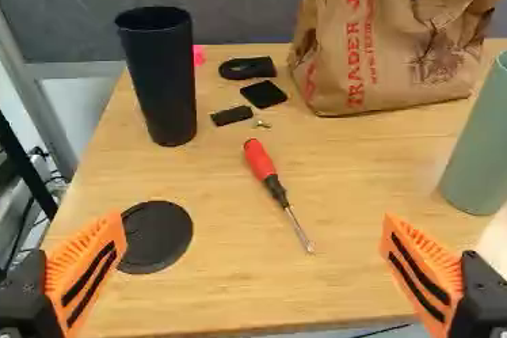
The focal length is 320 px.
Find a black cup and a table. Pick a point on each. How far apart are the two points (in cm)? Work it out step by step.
Black cup: pixel (161, 82), depth ≈ 39.5 cm
Table: pixel (281, 292), depth ≈ 30.3 cm
Difference across the image ≈ 25.7 cm
Depth difference = 39.5 - 30.3 = 9.2 cm
Distance = √(difference across the image² + depth difference²) = √(25.7² + 9.2²) = 27.3 cm
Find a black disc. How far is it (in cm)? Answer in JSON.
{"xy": [157, 235], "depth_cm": 34.8}
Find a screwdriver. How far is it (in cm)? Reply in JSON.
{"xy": [266, 169], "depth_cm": 40.3}
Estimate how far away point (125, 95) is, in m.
0.574
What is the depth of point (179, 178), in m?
0.418
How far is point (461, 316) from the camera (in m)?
0.113
